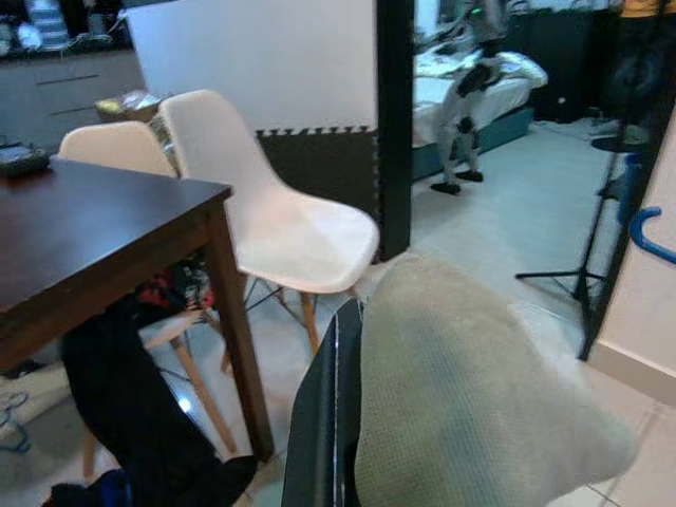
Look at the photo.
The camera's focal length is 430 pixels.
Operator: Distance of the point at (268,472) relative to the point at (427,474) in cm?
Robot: 113.4 centimeters.
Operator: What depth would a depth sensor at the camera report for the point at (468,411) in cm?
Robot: 7.0 centimeters.
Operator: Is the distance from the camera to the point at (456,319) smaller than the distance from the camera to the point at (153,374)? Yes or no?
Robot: Yes.
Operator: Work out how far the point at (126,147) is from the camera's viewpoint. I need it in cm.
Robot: 109.6 centimeters.
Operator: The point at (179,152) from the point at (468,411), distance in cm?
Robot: 109.1 centimeters.
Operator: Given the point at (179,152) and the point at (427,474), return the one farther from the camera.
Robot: The point at (179,152).
